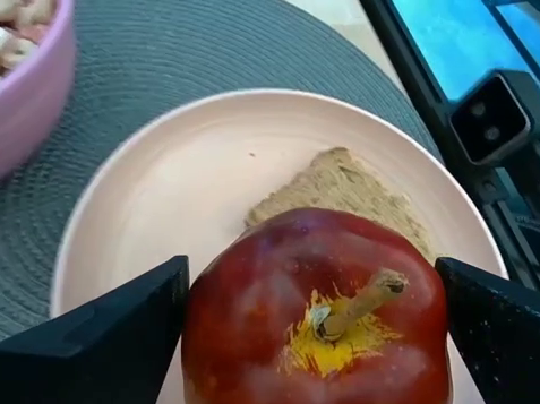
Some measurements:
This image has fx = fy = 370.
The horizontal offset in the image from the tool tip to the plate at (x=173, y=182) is 6.1 cm left.
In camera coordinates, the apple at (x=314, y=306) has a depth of 8.3 cm.
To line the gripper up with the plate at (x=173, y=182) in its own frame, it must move 0.6 cm up.
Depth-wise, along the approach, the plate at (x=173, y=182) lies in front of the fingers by 7.5 cm.
